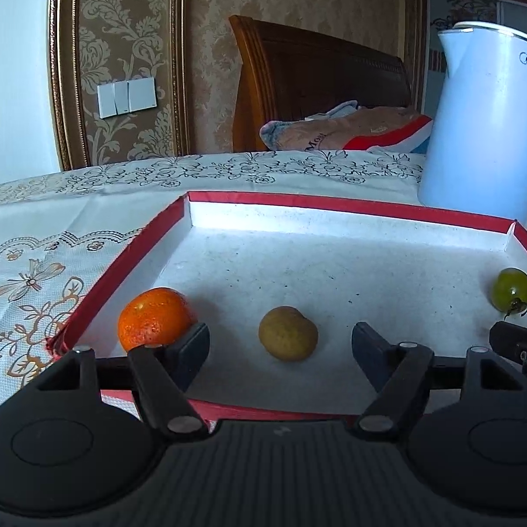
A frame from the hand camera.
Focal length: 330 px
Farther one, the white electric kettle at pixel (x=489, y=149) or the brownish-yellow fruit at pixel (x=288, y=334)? the white electric kettle
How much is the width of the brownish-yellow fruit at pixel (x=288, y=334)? 31 mm
